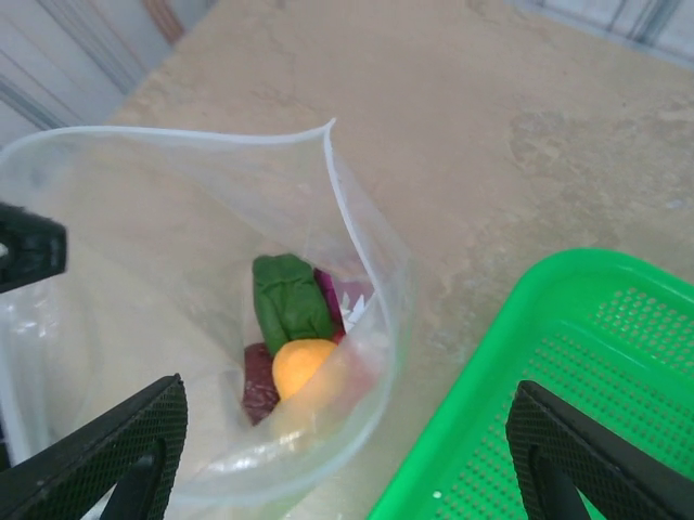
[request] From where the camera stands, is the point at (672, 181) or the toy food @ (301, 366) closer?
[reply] The toy food @ (301, 366) sits closer.
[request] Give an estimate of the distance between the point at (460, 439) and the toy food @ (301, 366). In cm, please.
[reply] ~15.0 centimetres
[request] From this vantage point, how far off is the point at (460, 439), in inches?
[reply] About 14.3 inches from the camera.
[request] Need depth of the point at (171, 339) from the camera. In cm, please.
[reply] Around 45.1 centimetres.
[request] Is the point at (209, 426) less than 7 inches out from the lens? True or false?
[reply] false
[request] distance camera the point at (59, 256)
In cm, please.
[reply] 13.2 centimetres or so.
